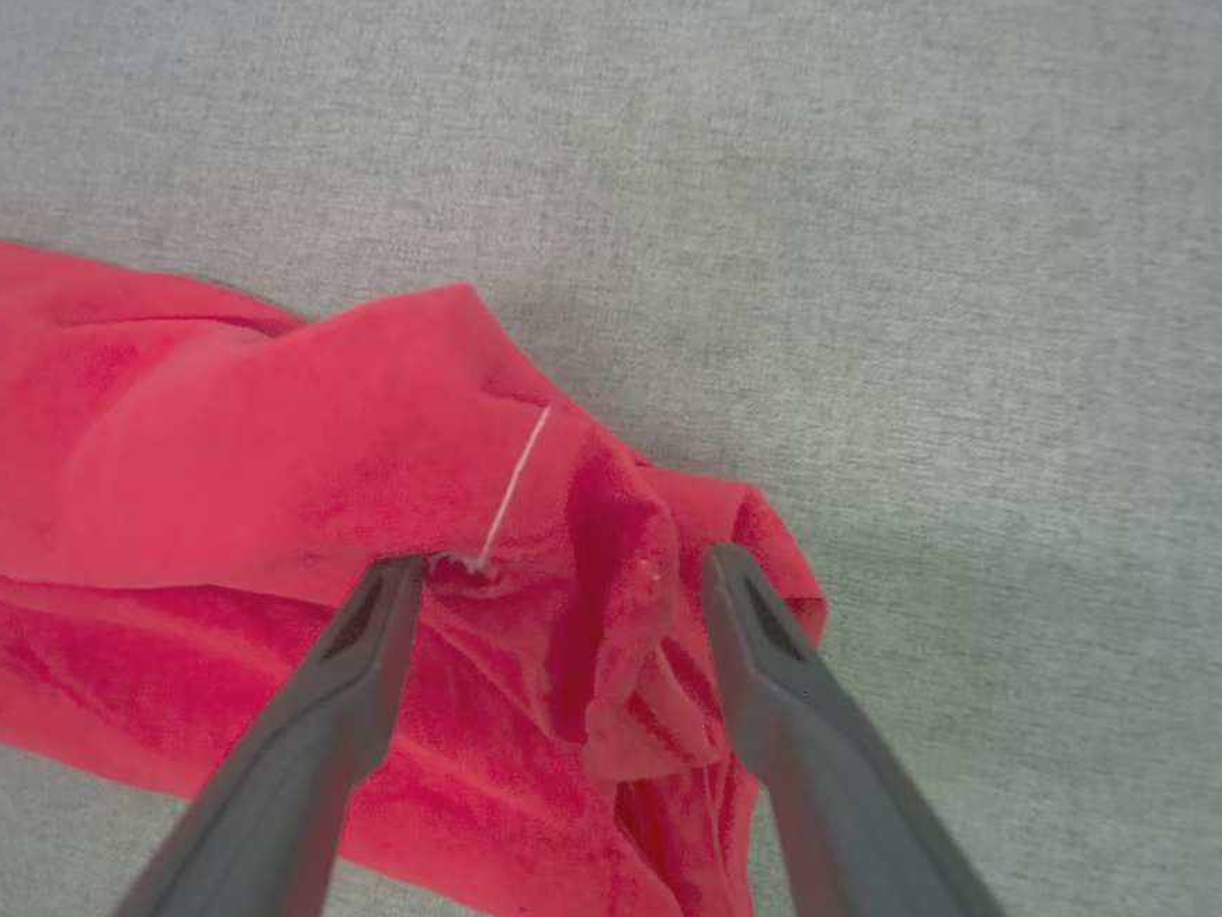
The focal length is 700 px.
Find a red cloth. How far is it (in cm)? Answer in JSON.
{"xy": [61, 472], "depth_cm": 14.6}
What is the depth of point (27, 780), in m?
0.18
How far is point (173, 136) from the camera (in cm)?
18.8
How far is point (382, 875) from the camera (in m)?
0.16
